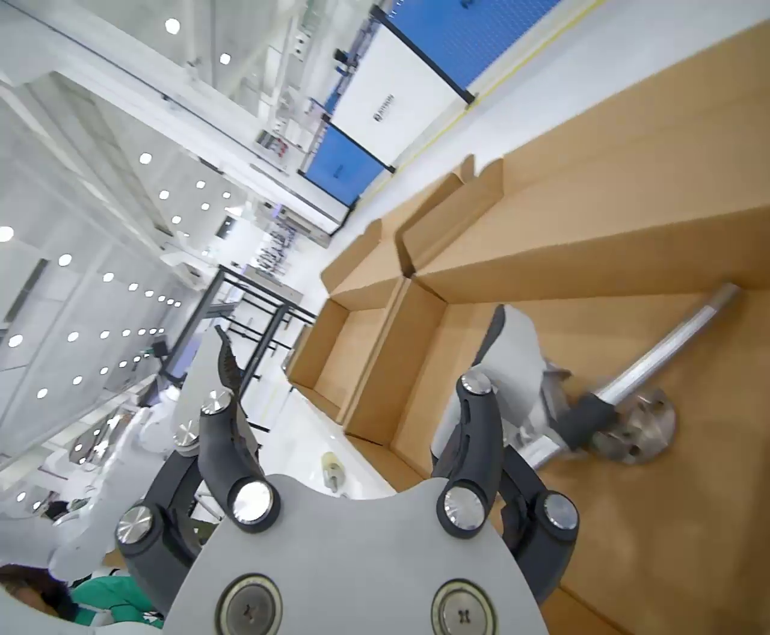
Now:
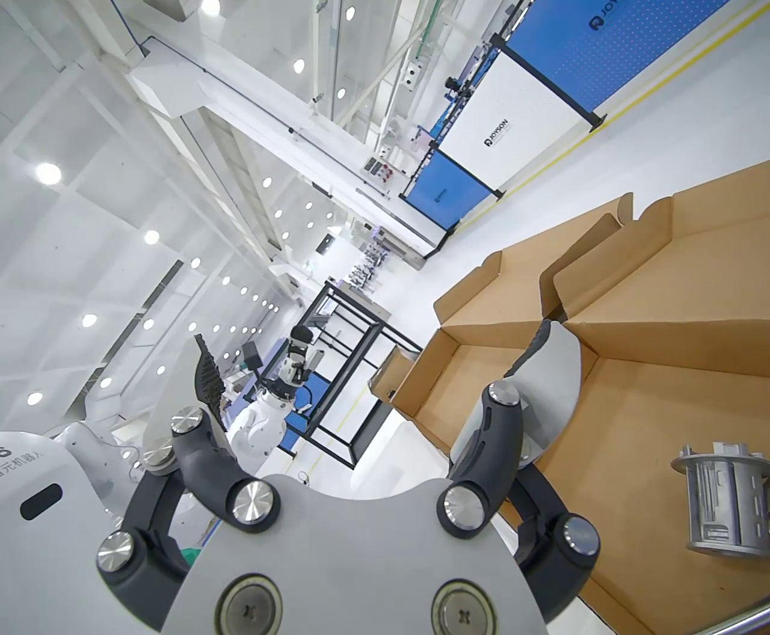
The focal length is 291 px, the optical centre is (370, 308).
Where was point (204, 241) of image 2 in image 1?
[72, 233]
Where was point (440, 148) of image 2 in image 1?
[333, 122]
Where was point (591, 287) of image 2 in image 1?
[436, 240]
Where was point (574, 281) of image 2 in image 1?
[421, 236]
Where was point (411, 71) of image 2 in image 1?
[300, 40]
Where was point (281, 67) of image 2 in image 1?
[149, 26]
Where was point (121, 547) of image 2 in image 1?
on the gripper
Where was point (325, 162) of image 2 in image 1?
[211, 134]
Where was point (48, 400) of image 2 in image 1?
out of view
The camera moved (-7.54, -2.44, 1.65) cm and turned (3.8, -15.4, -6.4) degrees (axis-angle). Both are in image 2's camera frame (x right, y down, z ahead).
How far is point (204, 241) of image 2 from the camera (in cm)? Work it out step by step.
Same point in image 1: (72, 233)
Lens distortion: too large to triangulate
Depth by eye ≈ 432.0 cm
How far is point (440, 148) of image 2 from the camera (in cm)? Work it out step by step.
Same point in image 1: (333, 122)
Lens distortion: small
With the camera's turn undone = (333, 122) rotated by (-3.8, 15.4, 6.4) degrees = (431, 148)
Shift in x = 431 − 440 = -9 px, too small to triangulate
Depth by eye ≈ 381.8 cm
